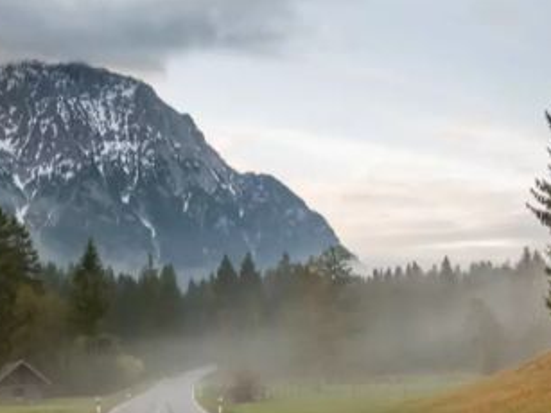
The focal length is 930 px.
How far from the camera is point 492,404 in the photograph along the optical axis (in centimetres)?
4293

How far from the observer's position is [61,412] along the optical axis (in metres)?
63.9

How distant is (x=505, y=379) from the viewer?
176ft

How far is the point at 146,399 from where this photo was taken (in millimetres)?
76847

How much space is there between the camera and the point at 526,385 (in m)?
47.4
